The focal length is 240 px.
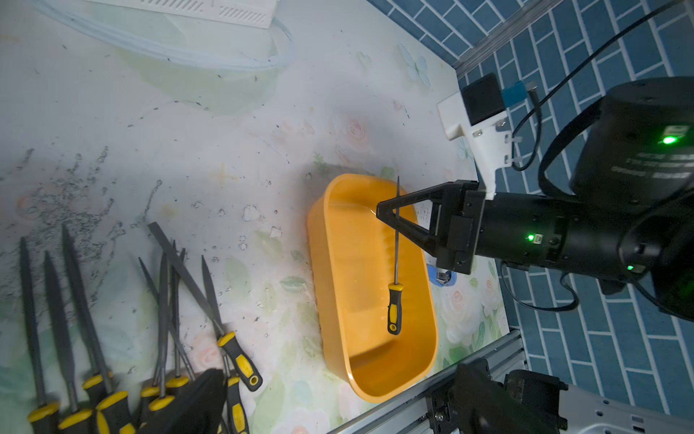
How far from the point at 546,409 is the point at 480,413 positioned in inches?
15.25

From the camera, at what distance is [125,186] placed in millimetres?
220

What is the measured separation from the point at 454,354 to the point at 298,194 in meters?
0.402

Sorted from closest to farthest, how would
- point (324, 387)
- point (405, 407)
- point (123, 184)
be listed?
point (123, 184)
point (324, 387)
point (405, 407)

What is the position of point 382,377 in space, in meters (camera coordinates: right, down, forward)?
(0.052, 0.174, 0.303)

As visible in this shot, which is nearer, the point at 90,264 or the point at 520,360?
the point at 90,264

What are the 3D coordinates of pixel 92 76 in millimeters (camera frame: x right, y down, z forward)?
(-225, -130, 221)

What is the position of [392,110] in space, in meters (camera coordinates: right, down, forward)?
(0.103, -0.221, 0.488)

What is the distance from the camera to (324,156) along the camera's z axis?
14.26 inches

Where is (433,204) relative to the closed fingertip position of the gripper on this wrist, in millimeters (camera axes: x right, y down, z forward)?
(88, -71, 135)

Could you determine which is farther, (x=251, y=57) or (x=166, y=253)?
(x=251, y=57)

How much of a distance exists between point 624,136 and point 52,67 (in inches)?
16.39

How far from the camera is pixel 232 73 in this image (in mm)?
300

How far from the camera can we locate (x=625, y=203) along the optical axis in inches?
5.89

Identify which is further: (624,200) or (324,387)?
(324,387)

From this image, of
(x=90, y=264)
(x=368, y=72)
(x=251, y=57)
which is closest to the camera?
(x=90, y=264)

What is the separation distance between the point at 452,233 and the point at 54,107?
1.136ft

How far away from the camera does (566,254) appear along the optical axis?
179 mm

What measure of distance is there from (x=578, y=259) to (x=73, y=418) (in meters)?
0.381

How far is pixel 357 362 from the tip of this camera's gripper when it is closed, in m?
0.262

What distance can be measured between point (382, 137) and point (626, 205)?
1.145 ft

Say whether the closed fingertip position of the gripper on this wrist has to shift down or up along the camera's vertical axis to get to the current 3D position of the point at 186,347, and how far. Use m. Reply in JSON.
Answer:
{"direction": "down", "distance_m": 0.053}

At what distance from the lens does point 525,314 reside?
62.1 cm

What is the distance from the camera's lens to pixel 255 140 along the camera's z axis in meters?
0.302

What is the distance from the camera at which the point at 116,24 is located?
23.9cm

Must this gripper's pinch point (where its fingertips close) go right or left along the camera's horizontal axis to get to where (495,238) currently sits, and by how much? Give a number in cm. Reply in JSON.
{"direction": "right", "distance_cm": 12.7}

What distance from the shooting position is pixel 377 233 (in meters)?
0.388
